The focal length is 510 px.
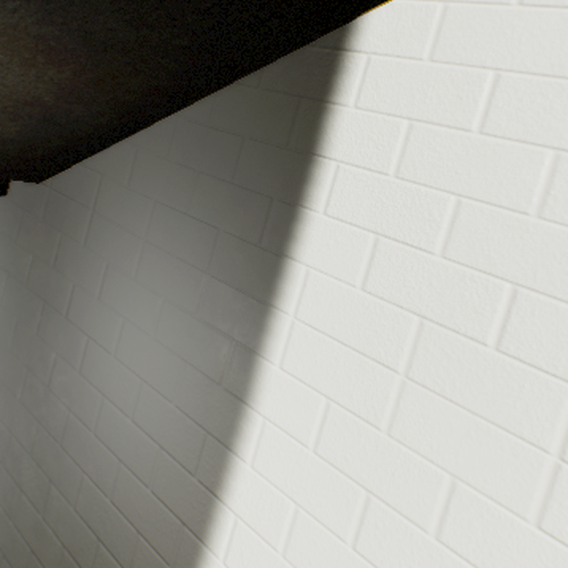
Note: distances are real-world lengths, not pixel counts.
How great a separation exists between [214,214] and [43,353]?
1.25 metres

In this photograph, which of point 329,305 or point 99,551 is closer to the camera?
point 329,305

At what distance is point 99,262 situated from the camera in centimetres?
229

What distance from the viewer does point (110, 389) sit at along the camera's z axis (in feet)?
7.32

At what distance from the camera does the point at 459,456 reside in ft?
4.23

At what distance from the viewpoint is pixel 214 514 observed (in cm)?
185

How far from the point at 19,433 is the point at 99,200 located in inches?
47.1

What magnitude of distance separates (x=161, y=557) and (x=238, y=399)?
2.25 ft

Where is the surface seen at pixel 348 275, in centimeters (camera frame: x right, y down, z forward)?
(19, -3, 148)

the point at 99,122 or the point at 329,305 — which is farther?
the point at 99,122

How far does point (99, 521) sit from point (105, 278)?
3.10 feet

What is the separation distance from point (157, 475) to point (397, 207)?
4.40 ft

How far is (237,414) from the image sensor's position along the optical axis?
1.78 meters

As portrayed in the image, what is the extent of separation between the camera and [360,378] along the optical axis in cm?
146

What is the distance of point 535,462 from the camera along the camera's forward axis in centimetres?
117

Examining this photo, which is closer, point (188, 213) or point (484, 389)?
point (484, 389)

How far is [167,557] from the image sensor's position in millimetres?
2003

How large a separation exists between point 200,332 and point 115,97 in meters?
0.88

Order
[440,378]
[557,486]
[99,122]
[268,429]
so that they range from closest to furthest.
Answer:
[557,486], [440,378], [268,429], [99,122]

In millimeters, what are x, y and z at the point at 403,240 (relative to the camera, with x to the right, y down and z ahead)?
(332, -124, 1359)

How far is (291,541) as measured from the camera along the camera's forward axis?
1641 millimetres

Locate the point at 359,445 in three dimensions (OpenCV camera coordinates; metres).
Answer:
(0.22, 0.43, 1.48)

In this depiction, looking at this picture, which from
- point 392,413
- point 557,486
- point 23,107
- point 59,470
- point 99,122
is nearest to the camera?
point 557,486
